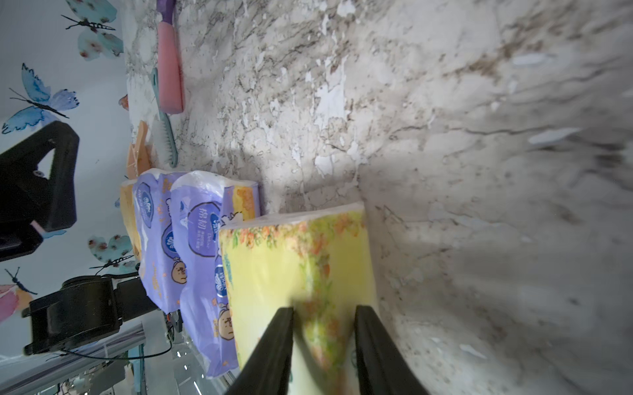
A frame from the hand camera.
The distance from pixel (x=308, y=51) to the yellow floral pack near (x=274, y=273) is 12.8 cm.
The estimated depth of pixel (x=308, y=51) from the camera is 14.3 cm.
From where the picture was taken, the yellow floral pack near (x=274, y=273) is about 9.6 cm away.
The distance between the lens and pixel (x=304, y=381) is 8.6 cm.
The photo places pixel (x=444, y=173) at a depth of 9.7 cm.
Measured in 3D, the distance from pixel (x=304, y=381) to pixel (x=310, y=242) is 5.2 cm.
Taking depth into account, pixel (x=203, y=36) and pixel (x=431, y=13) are 24.2 cm apart.
